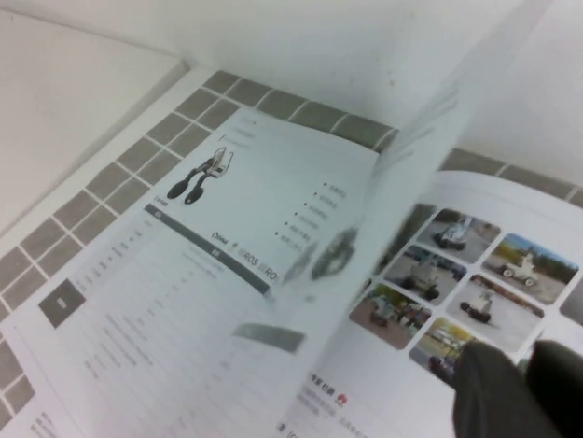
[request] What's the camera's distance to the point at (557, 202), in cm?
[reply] About 34.4 centimetres
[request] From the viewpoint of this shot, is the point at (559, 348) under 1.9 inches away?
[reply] No
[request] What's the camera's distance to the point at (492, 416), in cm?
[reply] About 8.8 centimetres
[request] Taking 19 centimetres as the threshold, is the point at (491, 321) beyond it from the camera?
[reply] Yes
